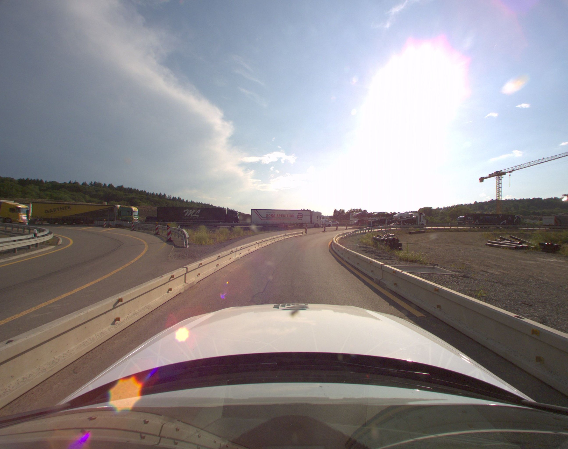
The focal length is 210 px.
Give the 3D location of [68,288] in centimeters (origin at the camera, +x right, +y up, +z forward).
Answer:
(-545, -159, 527)

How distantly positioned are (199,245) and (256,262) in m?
8.83

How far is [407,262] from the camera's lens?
8.76 m

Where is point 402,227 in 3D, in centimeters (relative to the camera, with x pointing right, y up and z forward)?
(2888, -100, 5343)

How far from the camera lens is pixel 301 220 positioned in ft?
162

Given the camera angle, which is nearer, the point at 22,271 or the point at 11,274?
the point at 11,274

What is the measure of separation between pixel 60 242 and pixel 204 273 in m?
19.9

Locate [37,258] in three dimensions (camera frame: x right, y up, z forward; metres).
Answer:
(-11.98, -1.68, 10.16)

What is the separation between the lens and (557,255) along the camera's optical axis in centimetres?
1414

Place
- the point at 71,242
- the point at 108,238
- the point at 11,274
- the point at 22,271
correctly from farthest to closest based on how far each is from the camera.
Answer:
1. the point at 108,238
2. the point at 71,242
3. the point at 22,271
4. the point at 11,274

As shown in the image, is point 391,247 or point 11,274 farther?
point 391,247

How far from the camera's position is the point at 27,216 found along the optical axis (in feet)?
133

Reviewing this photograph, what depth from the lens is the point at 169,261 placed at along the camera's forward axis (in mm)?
8704

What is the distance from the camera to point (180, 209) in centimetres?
4418

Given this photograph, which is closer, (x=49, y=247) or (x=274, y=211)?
(x=49, y=247)

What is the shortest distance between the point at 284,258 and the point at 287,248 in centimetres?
402

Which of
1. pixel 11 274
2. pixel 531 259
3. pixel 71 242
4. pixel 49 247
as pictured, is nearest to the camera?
pixel 11 274

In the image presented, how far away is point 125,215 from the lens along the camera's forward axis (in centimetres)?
4239

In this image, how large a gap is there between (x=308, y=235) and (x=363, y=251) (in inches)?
640

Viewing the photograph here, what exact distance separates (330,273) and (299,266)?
1573mm

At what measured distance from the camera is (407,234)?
41.3 meters

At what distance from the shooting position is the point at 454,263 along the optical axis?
9.99 m

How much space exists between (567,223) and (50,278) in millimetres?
108999
